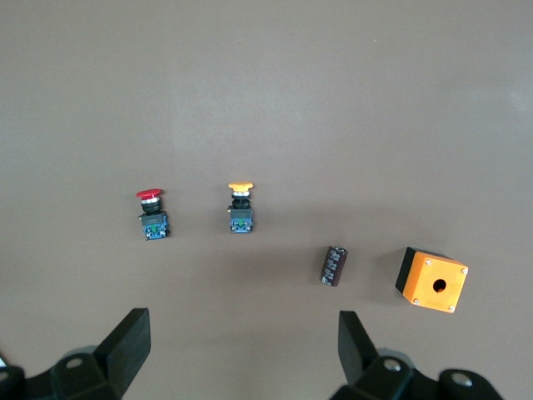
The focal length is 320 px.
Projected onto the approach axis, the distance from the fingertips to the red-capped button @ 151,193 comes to 34.3 centimetres.
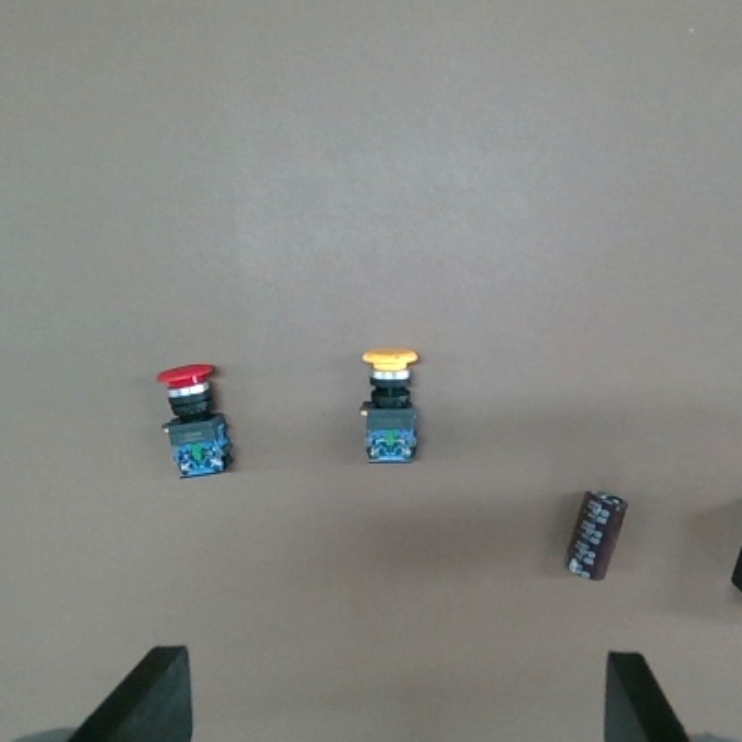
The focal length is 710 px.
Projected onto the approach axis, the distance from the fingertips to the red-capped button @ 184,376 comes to 33.8 centimetres.
